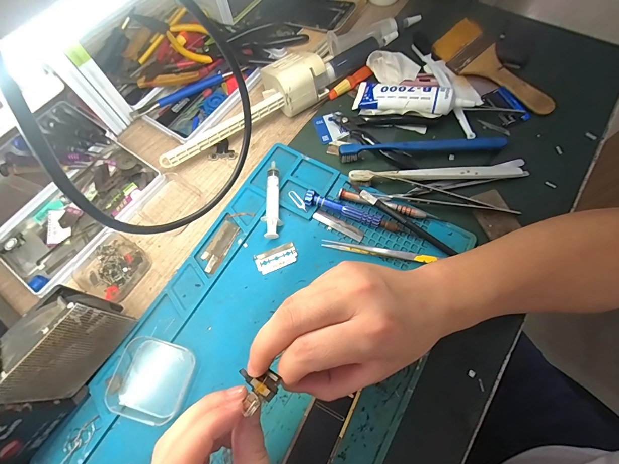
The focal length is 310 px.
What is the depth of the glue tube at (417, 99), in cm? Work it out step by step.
Endpoints: (356, 96), (480, 104)
True size ≈ 14.9 cm
Apparent size = √((480 − 356)² + (104 − 96)²) = 124 px
Depth = focal length × true size / apparent size = 310 × 14.9 / 124 = 37.2 cm
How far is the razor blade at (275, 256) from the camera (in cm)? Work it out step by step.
Endpoints: (256, 267), (297, 251)
True size ≈ 4.5 cm
Apparent size = √((297 − 256)² + (267 − 251)²) = 44 px
Depth = focal length × true size / apparent size = 310 × 4.5 / 44 = 31.7 cm
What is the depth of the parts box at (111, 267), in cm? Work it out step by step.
Endpoints: (136, 243), (90, 294)
True size ≈ 7.2 cm
Apparent size = √((136 − 90)² + (294 − 243)²) = 69 px
Depth = focal length × true size / apparent size = 310 × 7.2 / 69 = 32.3 cm
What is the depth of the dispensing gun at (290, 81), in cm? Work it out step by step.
Endpoints: (160, 156), (398, 35)
True size ≈ 33.0 cm
Apparent size = √((398 − 160)² + (156 − 35)²) = 267 px
Depth = focal length × true size / apparent size = 310 × 33.0 / 267 = 38.3 cm
